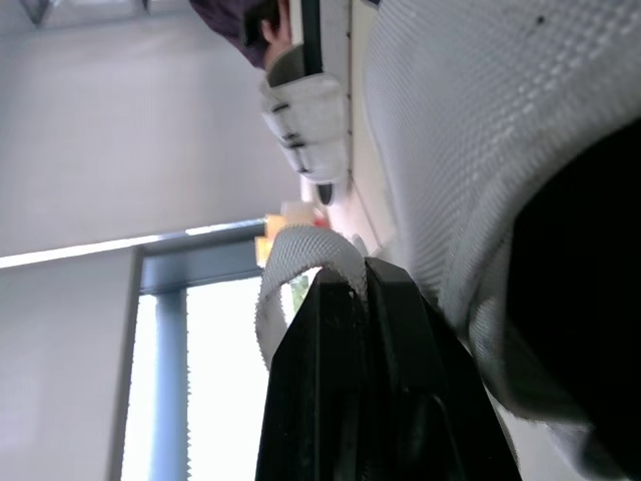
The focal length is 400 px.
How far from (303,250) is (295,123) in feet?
0.931

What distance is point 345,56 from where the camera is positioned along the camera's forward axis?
11.74 inches

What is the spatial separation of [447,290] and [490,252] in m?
0.013

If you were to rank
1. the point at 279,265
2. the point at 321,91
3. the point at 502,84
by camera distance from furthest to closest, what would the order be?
the point at 321,91
the point at 279,265
the point at 502,84

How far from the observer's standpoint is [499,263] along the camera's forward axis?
64 mm

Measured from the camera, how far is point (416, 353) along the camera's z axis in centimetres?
6.1

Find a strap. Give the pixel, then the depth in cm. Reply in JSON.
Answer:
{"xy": [287, 251], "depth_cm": 9.2}

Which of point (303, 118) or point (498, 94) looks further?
point (303, 118)

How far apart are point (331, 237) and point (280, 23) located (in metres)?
0.890

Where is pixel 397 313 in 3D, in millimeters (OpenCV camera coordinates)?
(13, 12, 68)

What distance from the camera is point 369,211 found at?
323mm

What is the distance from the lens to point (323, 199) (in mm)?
453

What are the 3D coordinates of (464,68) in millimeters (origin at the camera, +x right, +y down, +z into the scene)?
(25, -31, 70)

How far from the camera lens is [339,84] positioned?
31.8cm

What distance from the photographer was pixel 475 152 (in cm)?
6.5

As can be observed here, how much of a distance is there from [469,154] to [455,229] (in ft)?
0.045

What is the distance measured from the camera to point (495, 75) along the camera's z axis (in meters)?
0.062

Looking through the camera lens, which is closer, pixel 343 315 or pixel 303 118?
pixel 343 315
